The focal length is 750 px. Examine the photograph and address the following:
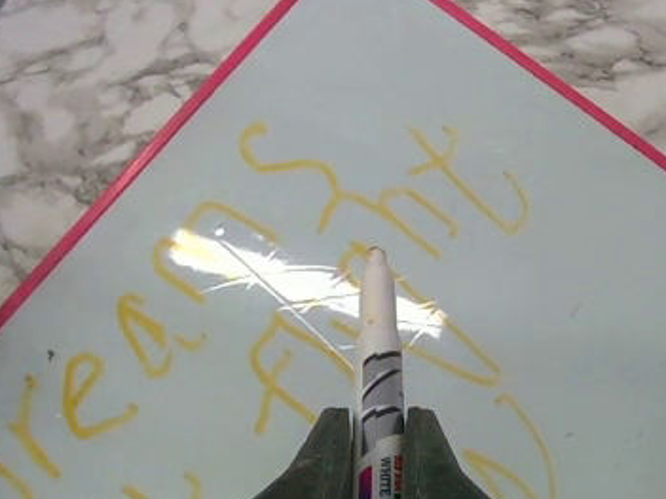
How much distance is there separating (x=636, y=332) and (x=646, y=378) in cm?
2.0

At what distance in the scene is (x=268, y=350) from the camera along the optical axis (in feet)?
1.02

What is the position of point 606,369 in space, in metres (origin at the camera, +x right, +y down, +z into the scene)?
(0.118, 0.051, 0.309)

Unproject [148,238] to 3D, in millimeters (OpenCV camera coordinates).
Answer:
(-77, -4, 327)

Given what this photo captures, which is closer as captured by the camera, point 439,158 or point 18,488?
point 18,488

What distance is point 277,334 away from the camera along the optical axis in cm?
31.4

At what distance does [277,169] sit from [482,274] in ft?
0.33

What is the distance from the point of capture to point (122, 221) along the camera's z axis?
1.079ft

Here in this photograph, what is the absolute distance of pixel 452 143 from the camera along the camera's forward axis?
1.116 ft

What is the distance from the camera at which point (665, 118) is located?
1.408ft

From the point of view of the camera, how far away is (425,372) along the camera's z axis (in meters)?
0.31

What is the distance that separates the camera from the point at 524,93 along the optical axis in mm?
348

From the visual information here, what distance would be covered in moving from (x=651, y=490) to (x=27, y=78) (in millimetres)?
645

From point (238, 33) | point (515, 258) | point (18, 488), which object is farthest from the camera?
point (238, 33)

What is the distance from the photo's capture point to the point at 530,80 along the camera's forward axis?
35.0cm

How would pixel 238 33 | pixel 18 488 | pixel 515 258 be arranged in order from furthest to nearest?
1. pixel 238 33
2. pixel 515 258
3. pixel 18 488

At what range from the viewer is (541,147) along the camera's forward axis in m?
0.34

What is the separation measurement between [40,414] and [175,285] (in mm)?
73

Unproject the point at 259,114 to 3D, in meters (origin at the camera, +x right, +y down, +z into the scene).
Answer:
(-0.032, -0.059, 0.344)

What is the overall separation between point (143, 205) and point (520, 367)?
0.574 ft

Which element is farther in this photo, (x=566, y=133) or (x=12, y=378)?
(x=566, y=133)

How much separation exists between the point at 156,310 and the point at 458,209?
136 millimetres
